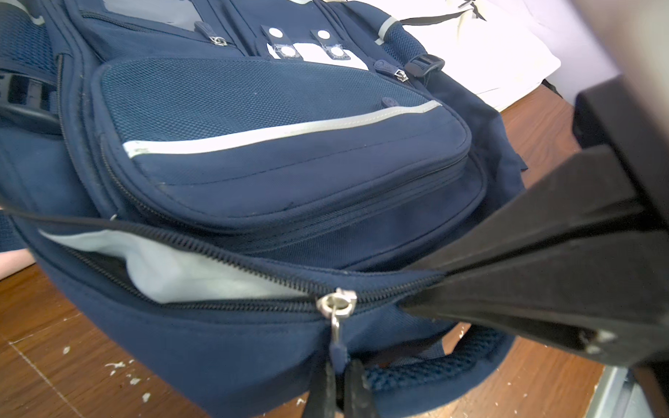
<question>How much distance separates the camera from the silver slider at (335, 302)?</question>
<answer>About 8.5 cm from the camera.</answer>
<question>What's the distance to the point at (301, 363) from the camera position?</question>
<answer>About 9.1 cm.</answer>
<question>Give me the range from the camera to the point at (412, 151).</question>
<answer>16.6 cm, roughly.</answer>
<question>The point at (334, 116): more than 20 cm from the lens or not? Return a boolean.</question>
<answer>false</answer>
